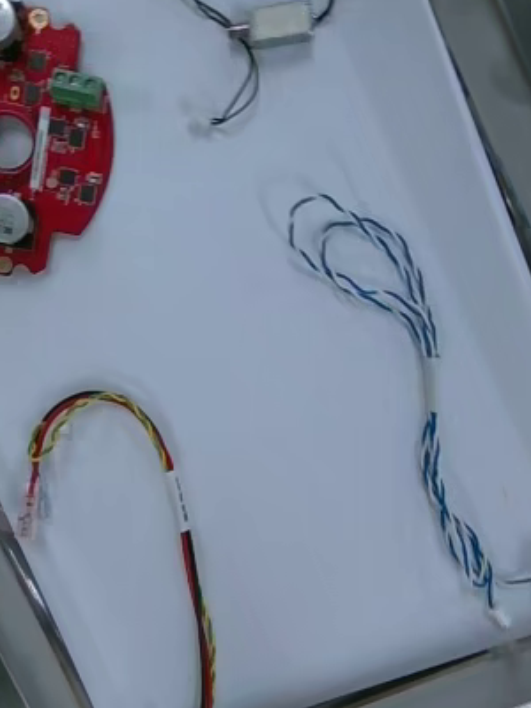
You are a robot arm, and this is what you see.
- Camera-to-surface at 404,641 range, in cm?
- 26.0 cm
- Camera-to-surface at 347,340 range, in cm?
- 25.5 cm
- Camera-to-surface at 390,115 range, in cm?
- 25.1 cm
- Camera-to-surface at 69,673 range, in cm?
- 25.4 cm
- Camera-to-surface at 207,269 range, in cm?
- 25.3 cm
